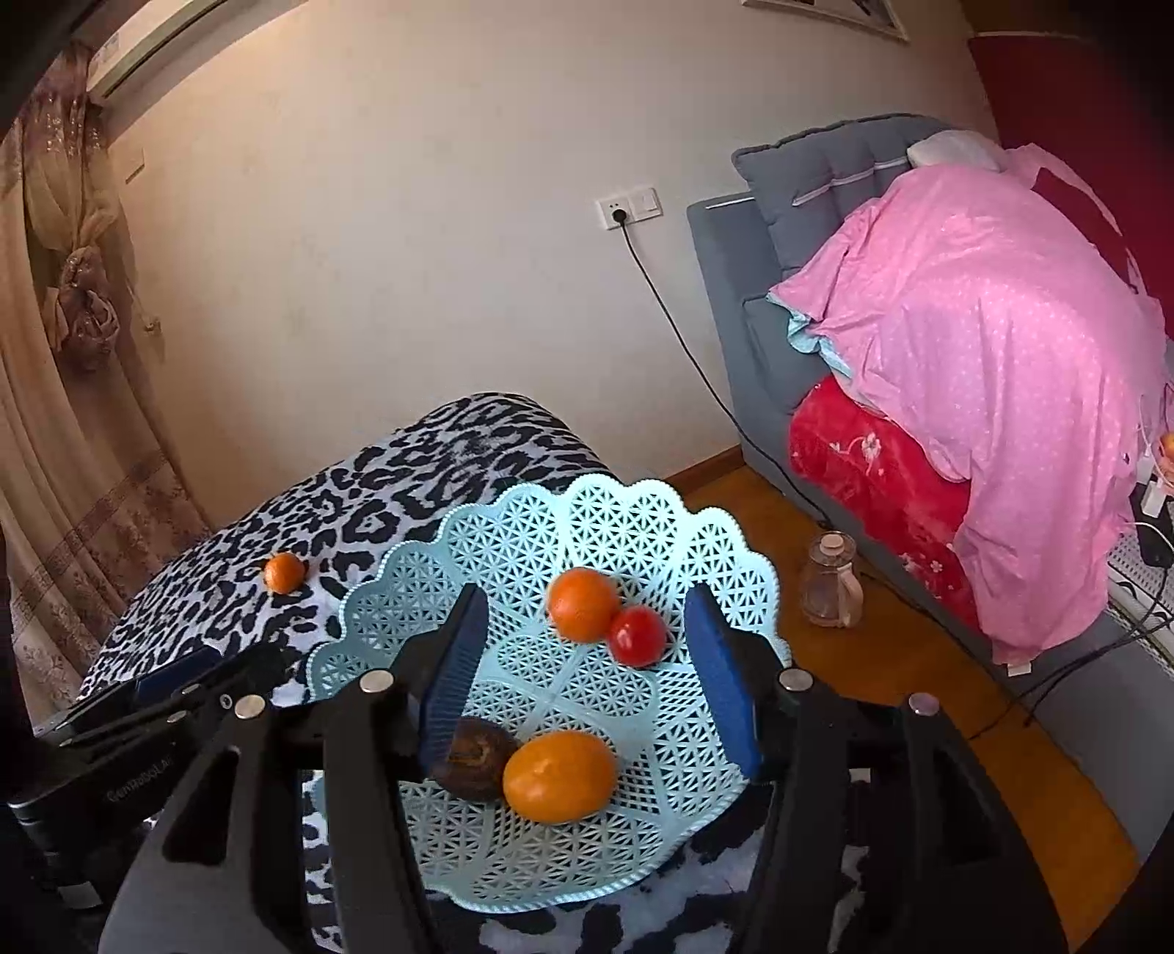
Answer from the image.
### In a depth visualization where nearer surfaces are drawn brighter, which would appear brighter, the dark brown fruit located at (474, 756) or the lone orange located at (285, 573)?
the dark brown fruit

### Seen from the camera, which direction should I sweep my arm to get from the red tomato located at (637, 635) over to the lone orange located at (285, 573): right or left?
left

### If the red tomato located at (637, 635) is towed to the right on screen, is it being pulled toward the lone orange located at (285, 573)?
no

